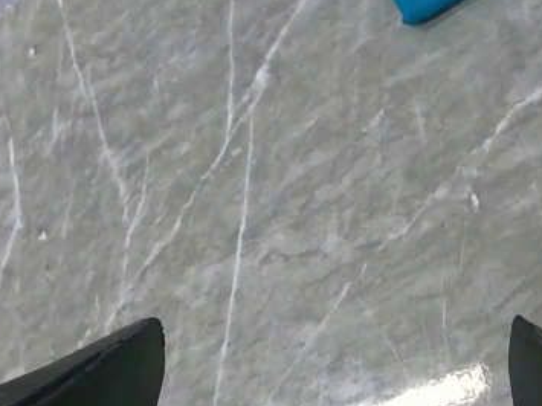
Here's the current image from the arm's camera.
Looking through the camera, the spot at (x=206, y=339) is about 384 millimetres away.
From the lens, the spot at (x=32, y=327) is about 493 millimetres away.
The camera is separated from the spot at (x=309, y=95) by 397 millimetres.
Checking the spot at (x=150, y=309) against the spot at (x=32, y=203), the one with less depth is the spot at (x=150, y=309).
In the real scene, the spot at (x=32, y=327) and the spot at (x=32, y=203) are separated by 111 millimetres, point to point.
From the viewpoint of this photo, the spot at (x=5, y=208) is 568 millimetres away.
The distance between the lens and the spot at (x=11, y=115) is 609 millimetres.
